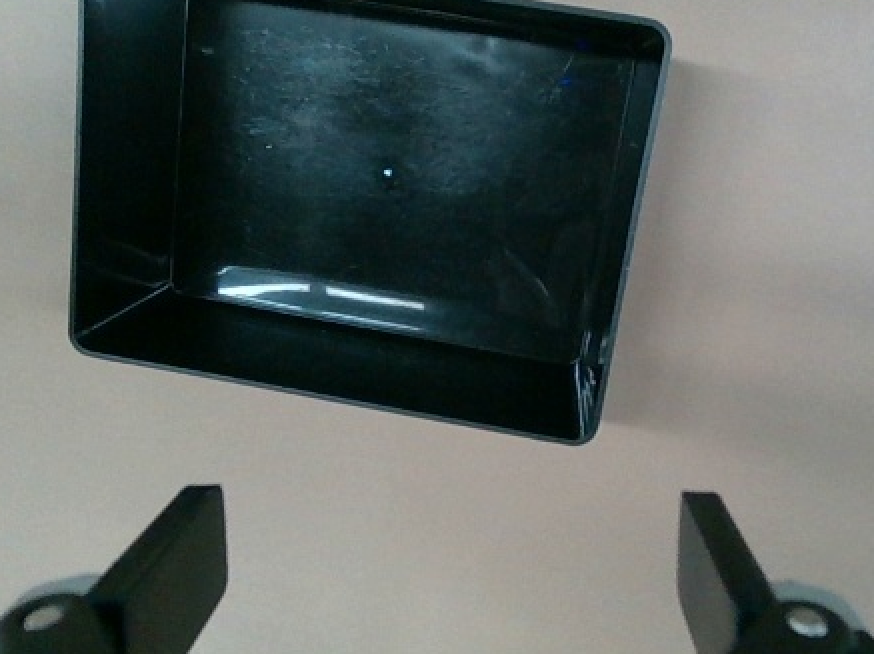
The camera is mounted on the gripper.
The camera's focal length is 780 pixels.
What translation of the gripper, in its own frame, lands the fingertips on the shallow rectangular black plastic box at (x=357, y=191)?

Left by 9.2 cm, up by 4.3 cm, forward by 38.1 cm.

